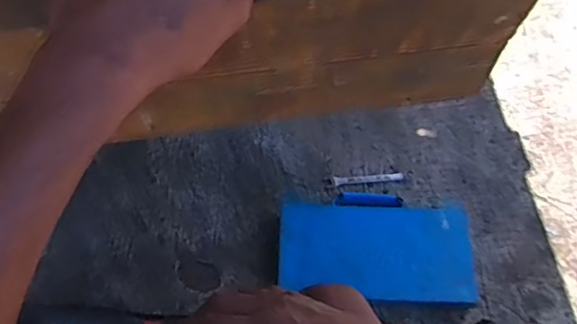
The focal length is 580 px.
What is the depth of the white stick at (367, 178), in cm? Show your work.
Edge pixels: (331, 182), (404, 177)
Actual size ≈ 13.0 cm
Size in the image = √((404 − 331)² + (182 − 177)²) = 73 px
Depth = focal length × actual size / size in the image = 580 × 13.0 / 73 = 103.3 cm
